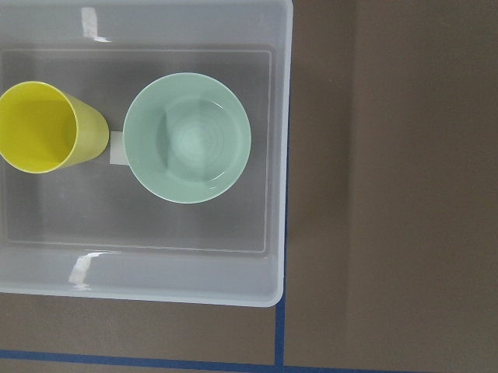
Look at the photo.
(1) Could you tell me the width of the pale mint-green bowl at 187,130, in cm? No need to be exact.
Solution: 12 cm
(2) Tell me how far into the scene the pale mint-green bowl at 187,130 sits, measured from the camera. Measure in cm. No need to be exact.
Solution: 38 cm
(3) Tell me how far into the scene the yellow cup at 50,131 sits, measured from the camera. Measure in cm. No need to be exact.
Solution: 37 cm
